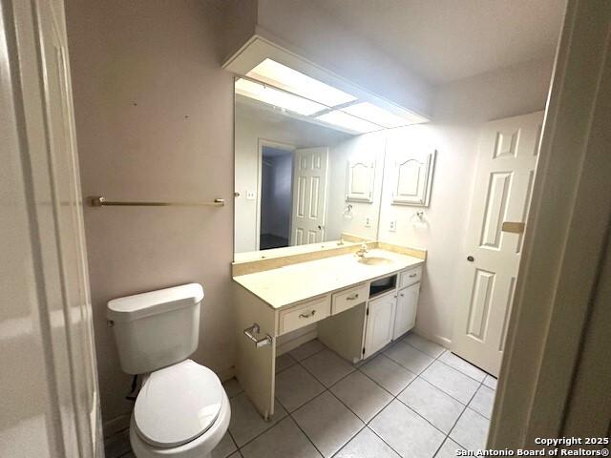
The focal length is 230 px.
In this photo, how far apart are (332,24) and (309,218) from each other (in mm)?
1423

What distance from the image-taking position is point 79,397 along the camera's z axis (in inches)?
19.4

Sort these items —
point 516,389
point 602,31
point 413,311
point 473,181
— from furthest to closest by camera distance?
point 413,311, point 473,181, point 516,389, point 602,31

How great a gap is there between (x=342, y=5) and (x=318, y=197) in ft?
4.54

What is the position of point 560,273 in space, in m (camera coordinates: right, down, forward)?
(0.34, 0.06, 0.30)

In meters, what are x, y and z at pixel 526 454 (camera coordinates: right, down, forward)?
(0.33, 0.34, 0.34)

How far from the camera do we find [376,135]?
2.48 m

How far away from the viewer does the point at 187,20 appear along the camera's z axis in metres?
1.27

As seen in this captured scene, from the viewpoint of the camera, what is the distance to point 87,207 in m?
1.12

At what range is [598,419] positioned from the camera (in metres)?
0.27

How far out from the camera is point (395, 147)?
240 centimetres

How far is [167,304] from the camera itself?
122 cm

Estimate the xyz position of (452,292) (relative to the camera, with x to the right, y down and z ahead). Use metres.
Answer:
(1.37, 0.59, 2.12)

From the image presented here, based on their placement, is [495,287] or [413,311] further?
[413,311]

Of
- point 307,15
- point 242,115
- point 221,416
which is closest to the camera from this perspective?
point 221,416

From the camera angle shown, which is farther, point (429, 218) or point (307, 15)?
point (429, 218)

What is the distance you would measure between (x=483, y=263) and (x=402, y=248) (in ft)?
2.36

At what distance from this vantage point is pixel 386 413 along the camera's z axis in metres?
1.51

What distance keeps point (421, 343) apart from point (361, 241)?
3.80ft

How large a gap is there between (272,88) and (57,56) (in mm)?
1228

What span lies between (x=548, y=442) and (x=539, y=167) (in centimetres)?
38

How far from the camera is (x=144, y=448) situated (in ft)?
2.93

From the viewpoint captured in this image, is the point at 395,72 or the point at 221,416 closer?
the point at 221,416
